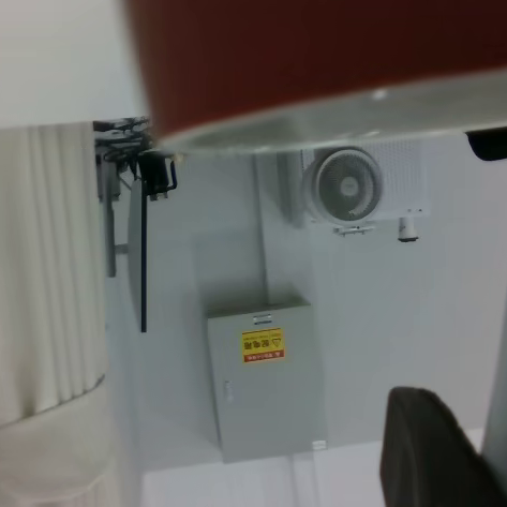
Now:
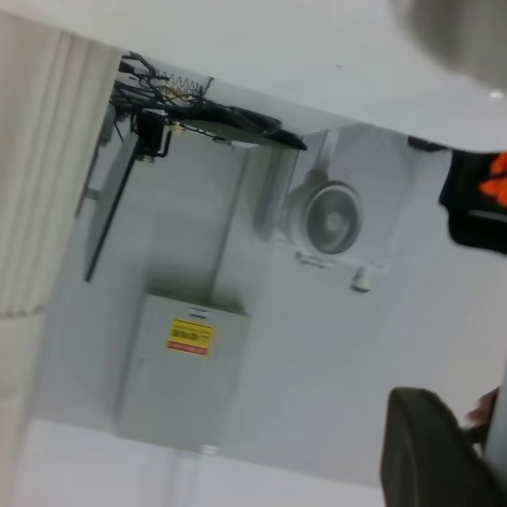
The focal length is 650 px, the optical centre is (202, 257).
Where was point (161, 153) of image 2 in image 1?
[171, 186]
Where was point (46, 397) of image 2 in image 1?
[150, 447]
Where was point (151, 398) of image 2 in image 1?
[247, 415]
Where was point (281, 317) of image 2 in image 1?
[342, 295]
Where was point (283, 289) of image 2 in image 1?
[334, 268]
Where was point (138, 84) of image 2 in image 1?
[124, 135]
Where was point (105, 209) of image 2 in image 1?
[137, 259]
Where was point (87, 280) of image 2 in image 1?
[143, 330]
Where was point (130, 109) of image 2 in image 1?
[127, 158]
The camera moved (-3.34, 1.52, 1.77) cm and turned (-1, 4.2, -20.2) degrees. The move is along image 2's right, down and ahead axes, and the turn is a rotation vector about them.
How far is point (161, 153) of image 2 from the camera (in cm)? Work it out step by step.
In image 1: (171, 186)
Lens distortion: small
Without the rotation = (171, 186) rotated by (1, -4.2, 20.2) degrees = (153, 160)
Disparity in x = 153 - 161 = -8 px, too small to triangulate
Estimated depth ≈ 244.1 cm
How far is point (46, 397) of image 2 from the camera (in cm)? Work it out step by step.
In image 1: (150, 447)
Lens distortion: small
Without the rotation = (150, 447) rotated by (1, -4.2, 20.2) degrees = (42, 399)
Disparity in x = 42 - 46 = -4 px, too small to triangulate
Estimated depth ≈ 354.0 cm
